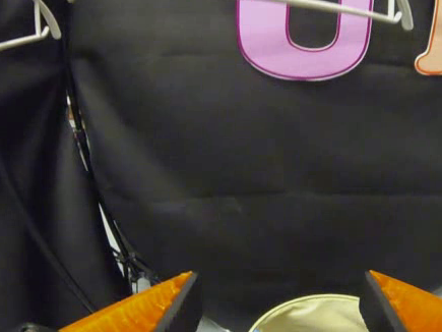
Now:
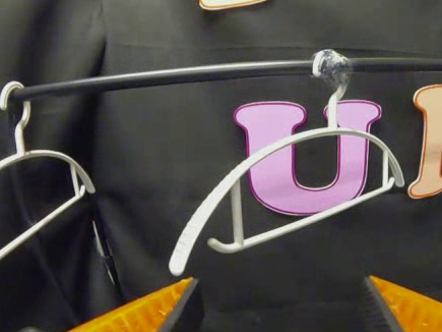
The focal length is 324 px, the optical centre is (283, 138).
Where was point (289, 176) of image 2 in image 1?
[282, 34]
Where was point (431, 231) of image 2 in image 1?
[436, 122]
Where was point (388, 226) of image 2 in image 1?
[390, 110]
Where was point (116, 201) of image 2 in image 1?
[91, 62]
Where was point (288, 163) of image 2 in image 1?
[281, 19]
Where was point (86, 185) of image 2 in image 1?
[51, 27]
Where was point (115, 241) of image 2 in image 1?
[87, 109]
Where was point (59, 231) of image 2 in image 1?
[26, 98]
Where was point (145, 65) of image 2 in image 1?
out of view
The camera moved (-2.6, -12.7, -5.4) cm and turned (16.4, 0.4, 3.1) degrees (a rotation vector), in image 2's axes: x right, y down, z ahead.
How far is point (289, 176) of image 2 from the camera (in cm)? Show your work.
Same point in image 1: (282, 34)
Lens distortion: too large to triangulate
Depth: about 68.1 cm
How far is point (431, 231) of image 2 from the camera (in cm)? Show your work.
Same point in image 1: (436, 122)
Lens distortion: too large to triangulate
Depth: about 70.2 cm
